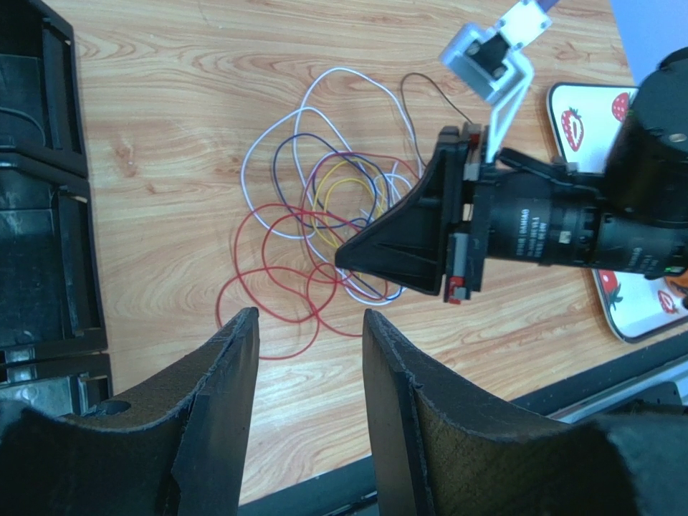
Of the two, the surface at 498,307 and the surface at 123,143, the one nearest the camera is the surface at 123,143.
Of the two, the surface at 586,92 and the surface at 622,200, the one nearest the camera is the surface at 622,200.
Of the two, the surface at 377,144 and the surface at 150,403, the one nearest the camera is the surface at 150,403.
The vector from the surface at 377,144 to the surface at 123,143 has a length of 248 mm.
